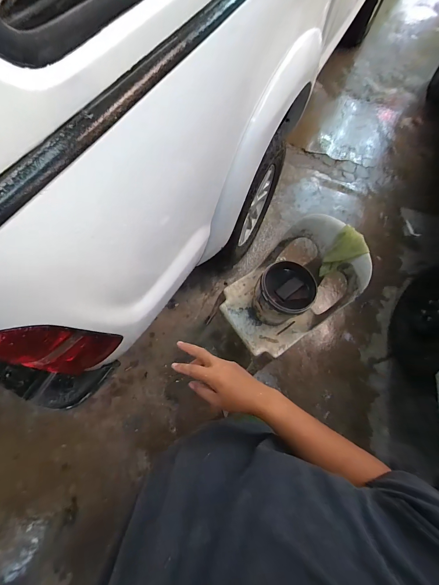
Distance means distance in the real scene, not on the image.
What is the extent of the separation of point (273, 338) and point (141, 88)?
1004mm

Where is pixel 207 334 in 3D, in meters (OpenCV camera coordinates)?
(-0.073, 0.260, 1.635)

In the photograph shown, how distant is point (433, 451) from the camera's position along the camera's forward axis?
1076mm

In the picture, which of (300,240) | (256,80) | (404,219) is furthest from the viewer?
(404,219)

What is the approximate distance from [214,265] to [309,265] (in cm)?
62.9

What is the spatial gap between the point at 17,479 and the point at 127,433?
0.56 m

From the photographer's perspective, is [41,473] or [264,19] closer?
[264,19]

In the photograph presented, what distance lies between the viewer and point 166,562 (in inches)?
9.52

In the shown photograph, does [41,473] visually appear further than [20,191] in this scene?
Yes

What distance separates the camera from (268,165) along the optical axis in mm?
1247

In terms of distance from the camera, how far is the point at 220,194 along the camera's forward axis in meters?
0.85

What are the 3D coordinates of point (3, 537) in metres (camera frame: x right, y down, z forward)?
(-0.932, 1.057, 1.149)

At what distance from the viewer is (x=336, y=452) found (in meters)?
0.40

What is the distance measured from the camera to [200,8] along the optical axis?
0.46 meters

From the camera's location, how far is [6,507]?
1.25m

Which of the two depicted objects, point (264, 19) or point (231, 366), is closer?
point (231, 366)

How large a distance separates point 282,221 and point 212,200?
4.347ft

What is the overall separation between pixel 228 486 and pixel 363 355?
1.56 m

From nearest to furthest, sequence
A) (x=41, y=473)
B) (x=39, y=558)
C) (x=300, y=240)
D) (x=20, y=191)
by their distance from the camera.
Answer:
(x=20, y=191), (x=39, y=558), (x=41, y=473), (x=300, y=240)

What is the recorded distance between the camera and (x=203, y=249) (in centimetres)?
100.2

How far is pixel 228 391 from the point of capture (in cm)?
43.9

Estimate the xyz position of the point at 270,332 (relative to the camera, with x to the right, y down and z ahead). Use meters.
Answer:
(0.233, 0.183, 1.222)

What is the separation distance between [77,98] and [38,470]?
1664mm
